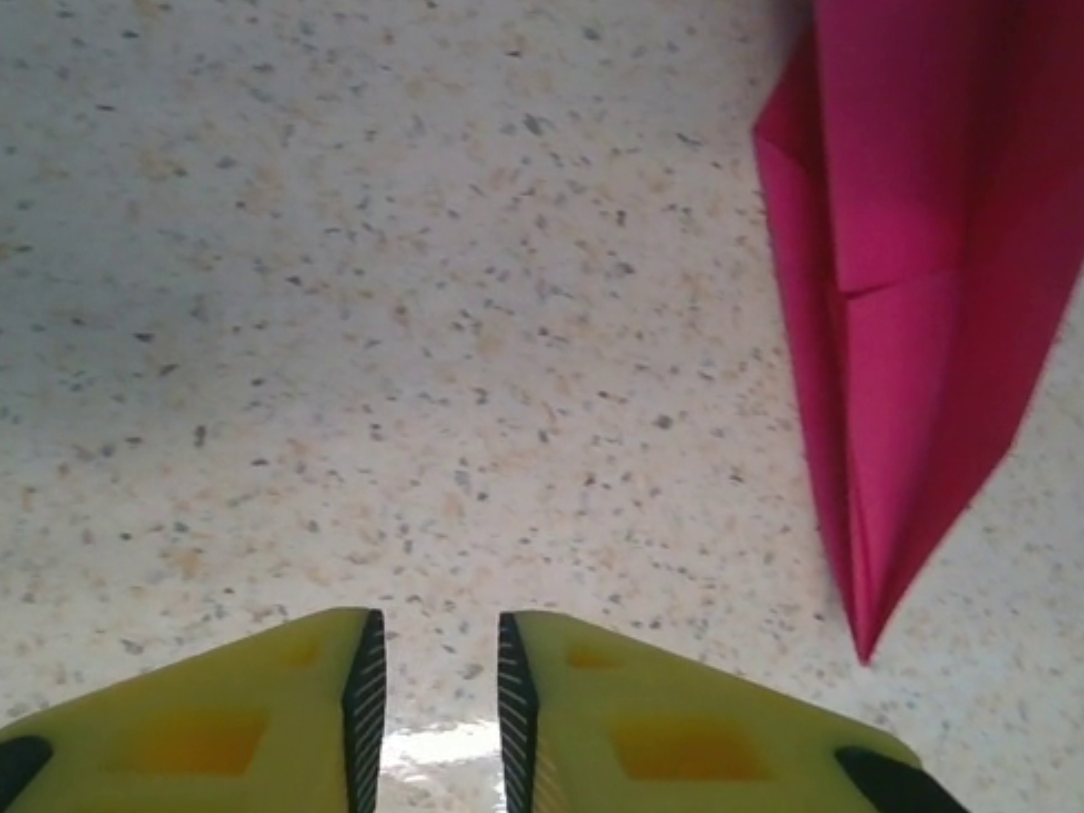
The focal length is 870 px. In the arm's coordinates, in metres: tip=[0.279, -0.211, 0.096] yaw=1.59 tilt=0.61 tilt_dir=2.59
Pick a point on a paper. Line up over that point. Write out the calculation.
Paper: at (947, 129)
Going straight down, the gripper lands at: (294, 516)
Offset right in the image ≈ 0.157 m
Offset up in the image ≈ 0.089 m
Image right, in the arm's axes = (cos(yaw), sin(yaw)) = (cos(1.59), sin(1.59)) = (-0.019, 1.000)
Image up, in the arm's axes = (-sin(yaw), cos(yaw)) = (-1.000, -0.019)
Move = offset right * image right + offset up * image up = 0.157 * (-0.019, 1.000) + 0.089 * (-1.000, -0.019) = (-0.092, 0.155) m
Goal = tip + move = (0.279, -0.211) + (-0.092, 0.155) = (0.187, -0.056) m
Length of the move = sqrt((-0.092)^2 + 0.155^2) = 0.180 m
Already lined up (within 0.02 m)? 0.180 >= 0.02, so no
